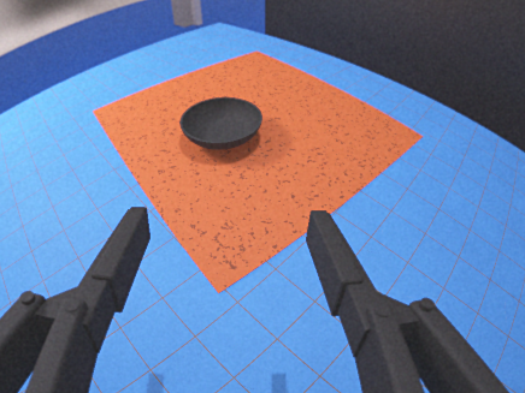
In camera coordinates, the bowl at pixel (220, 123) has a depth of 38.1 cm.
In camera coordinates, the spot at pixel (428, 267) has a depth of 22.6 cm.
In camera coordinates, the spot at pixel (360, 114) has a depth of 39.3 cm.
